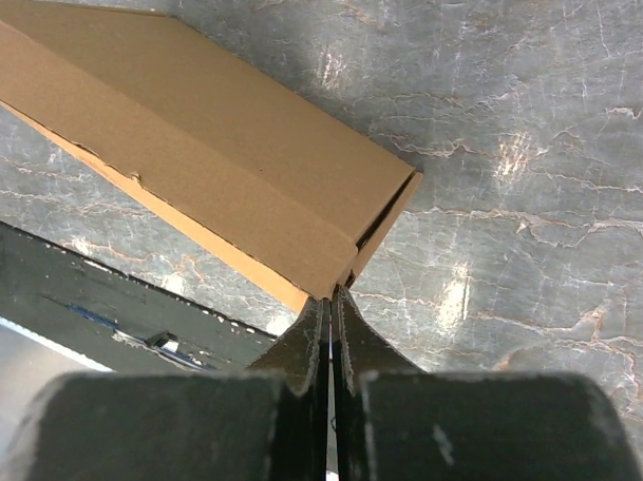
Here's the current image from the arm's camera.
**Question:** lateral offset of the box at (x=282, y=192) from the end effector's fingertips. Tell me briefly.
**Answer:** For the box: 0.018 meters left.

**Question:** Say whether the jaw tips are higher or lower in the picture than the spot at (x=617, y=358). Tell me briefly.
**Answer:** The jaw tips are higher in the picture.

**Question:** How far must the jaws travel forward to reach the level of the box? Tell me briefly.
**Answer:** About 0.038 meters, forward only.

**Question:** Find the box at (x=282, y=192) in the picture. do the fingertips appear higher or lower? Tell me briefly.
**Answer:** The fingertips are lower in the picture.

